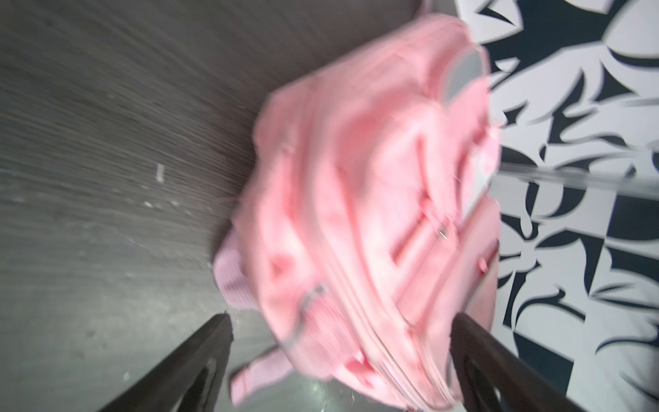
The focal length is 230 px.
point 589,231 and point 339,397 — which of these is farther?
point 589,231

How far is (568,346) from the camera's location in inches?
24.64

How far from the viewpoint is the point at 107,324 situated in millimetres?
128

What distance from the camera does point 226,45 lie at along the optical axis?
0.142 metres

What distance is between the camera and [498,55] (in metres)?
0.457

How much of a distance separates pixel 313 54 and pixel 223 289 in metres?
0.184

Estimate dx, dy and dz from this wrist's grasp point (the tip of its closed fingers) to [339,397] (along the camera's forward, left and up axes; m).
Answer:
(0.240, -0.004, -0.221)

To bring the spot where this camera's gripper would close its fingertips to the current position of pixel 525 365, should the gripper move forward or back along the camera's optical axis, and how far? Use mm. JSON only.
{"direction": "back", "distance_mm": 27}

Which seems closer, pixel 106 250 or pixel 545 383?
pixel 545 383

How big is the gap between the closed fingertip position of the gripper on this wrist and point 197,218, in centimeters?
11.3

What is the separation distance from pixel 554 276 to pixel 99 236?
38.29 inches

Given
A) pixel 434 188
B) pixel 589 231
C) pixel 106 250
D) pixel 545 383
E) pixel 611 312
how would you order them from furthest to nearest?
pixel 589 231, pixel 611 312, pixel 434 188, pixel 106 250, pixel 545 383

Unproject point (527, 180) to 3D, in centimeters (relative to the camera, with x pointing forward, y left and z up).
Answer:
(79.2, -65.4, 5.3)

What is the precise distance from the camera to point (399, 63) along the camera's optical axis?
15.9 cm

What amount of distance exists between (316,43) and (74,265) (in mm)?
201

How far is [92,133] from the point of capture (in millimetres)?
109

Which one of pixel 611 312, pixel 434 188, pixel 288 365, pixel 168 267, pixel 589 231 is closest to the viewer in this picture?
pixel 168 267

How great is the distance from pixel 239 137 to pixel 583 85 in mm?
650

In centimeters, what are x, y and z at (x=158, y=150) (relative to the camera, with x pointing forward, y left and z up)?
(12.8, 10.0, 2.4)

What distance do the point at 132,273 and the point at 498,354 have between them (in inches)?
7.00

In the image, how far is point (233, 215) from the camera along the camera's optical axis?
0.545ft

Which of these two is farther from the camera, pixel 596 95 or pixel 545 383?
pixel 596 95

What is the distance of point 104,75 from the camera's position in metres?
0.108

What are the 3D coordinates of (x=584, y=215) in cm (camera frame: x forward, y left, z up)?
(68.4, -73.5, -5.2)

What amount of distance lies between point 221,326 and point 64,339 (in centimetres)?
10.0

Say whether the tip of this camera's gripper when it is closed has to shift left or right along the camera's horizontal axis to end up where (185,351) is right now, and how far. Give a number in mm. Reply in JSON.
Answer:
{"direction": "left", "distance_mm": 46}

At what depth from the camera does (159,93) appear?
12.4 cm
